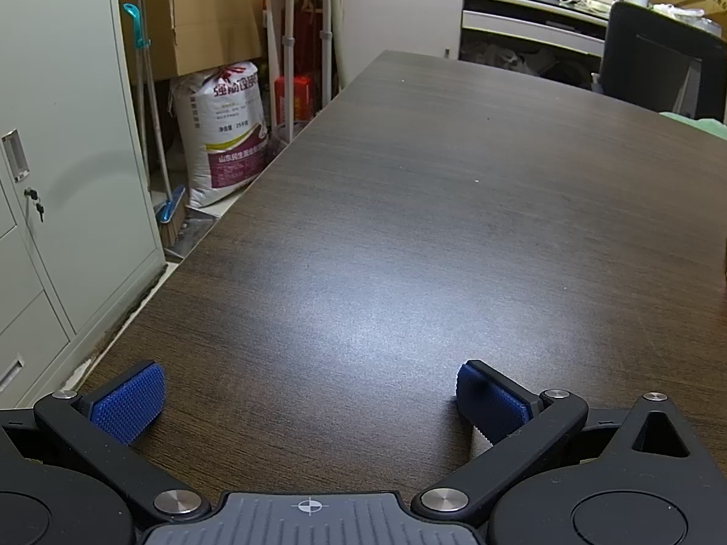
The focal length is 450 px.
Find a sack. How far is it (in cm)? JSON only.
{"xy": [219, 109], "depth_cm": 144.3}
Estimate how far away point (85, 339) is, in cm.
104.6
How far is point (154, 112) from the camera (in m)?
1.171
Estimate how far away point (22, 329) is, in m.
0.834
